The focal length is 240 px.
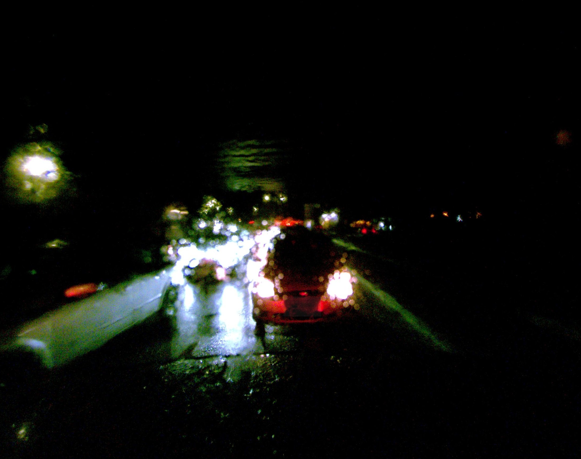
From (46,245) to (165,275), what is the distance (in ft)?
38.7

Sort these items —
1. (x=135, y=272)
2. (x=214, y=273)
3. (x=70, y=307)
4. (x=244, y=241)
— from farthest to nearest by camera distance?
(x=244, y=241), (x=214, y=273), (x=135, y=272), (x=70, y=307)

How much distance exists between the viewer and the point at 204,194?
79.4 feet

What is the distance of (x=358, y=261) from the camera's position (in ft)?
32.5

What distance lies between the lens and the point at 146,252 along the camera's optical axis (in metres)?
4.34

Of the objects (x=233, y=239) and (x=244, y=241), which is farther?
(x=244, y=241)

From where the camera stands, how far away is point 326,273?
4181 millimetres

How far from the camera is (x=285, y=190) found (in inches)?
879

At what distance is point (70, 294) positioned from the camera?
283cm

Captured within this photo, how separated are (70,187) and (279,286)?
1504cm

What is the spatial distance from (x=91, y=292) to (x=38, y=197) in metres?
13.1

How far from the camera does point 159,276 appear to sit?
14.0 ft

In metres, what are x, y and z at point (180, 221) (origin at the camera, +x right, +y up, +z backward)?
(-10.83, 0.85, -24.72)

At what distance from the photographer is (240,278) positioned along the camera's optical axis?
329 inches

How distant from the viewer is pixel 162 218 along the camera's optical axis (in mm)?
21707

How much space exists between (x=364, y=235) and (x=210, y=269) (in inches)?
835

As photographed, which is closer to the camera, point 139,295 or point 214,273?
point 139,295

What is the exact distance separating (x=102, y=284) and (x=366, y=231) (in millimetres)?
29682

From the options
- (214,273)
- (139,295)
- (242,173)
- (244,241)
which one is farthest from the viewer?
(242,173)

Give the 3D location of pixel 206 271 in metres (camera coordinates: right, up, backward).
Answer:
(-2.80, -1.41, -8.33)

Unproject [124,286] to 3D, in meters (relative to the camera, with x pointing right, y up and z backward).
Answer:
(-2.31, -0.79, -3.51)

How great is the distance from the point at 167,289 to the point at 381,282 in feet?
16.4

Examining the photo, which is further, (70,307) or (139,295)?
(139,295)
